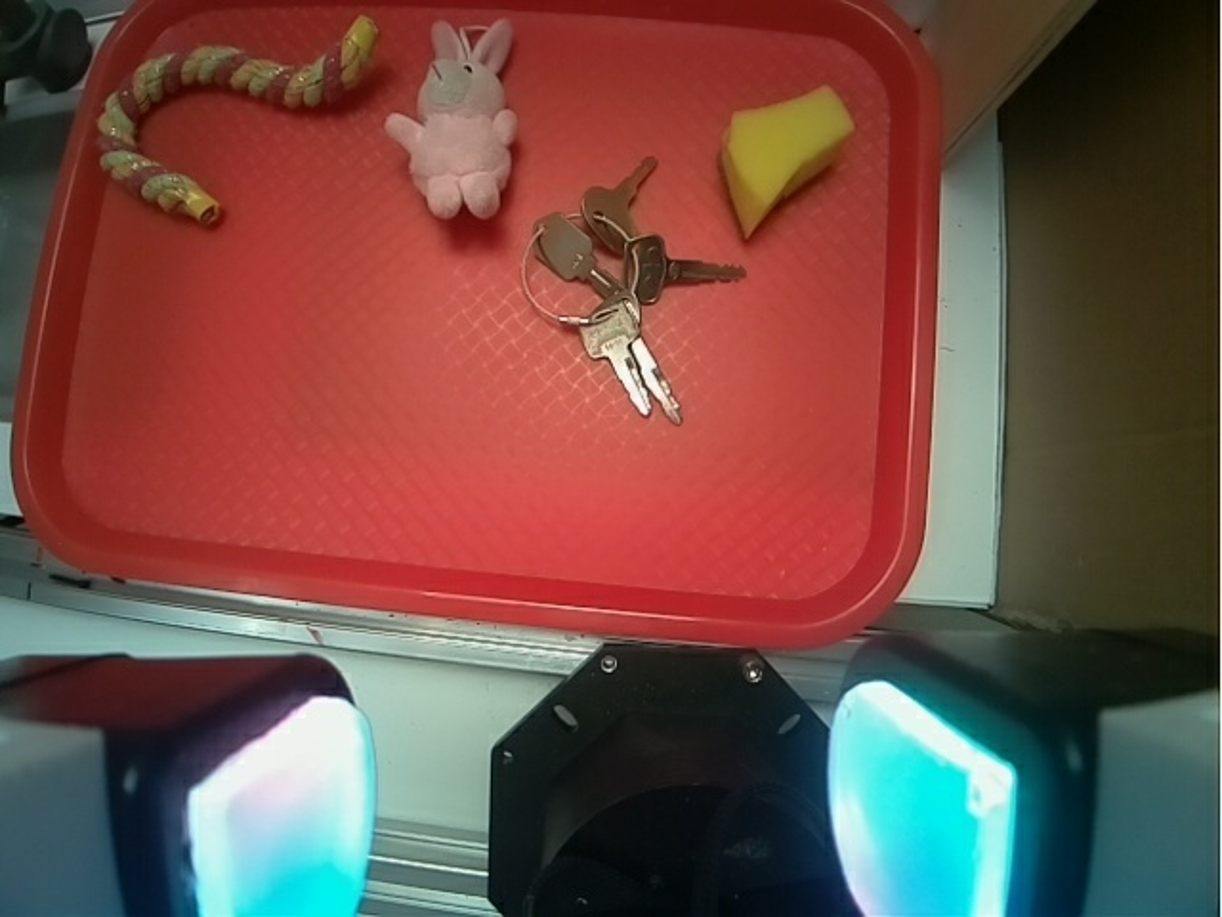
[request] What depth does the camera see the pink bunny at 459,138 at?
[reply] 26 centimeters
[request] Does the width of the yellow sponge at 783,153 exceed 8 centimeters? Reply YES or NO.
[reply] NO
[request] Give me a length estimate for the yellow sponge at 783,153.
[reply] 6 centimeters
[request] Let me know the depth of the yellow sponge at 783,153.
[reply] 26 centimeters
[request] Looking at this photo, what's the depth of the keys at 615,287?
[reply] 28 centimeters
